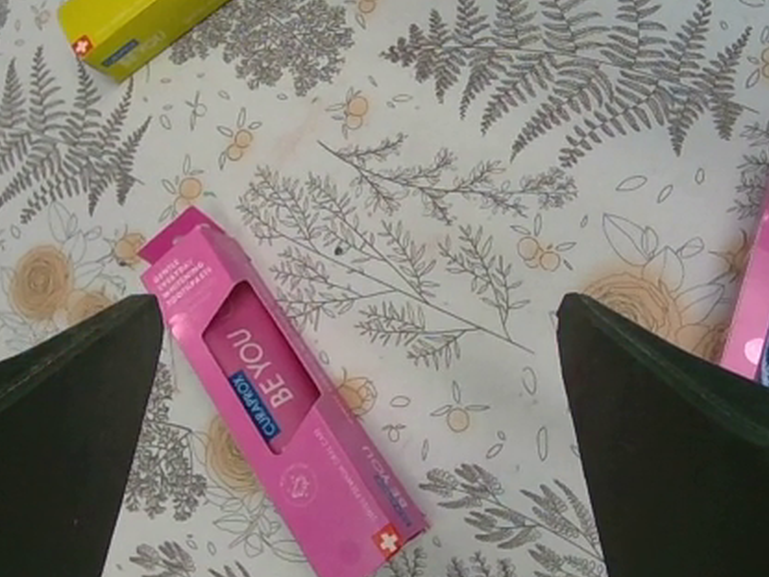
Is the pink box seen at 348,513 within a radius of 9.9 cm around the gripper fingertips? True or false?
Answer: False
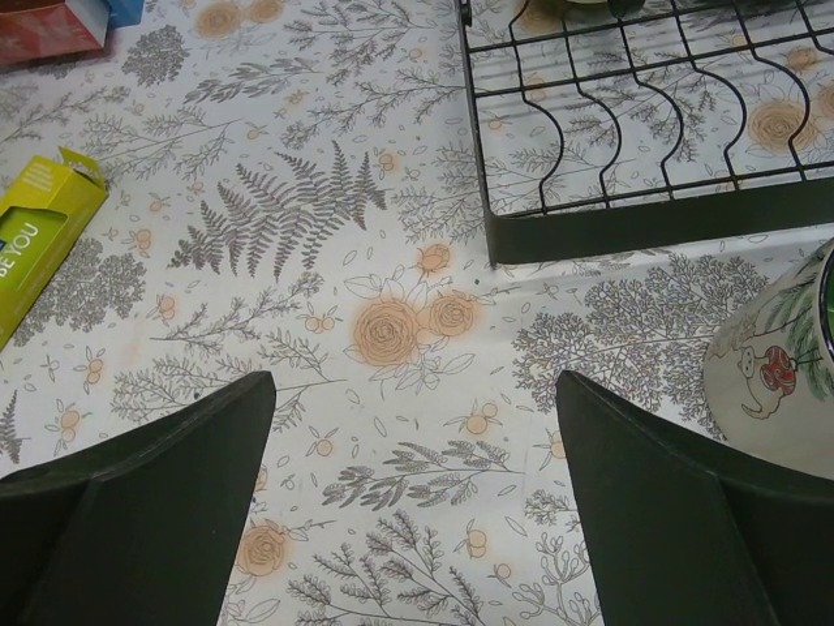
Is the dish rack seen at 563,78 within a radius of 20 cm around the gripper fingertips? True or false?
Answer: False
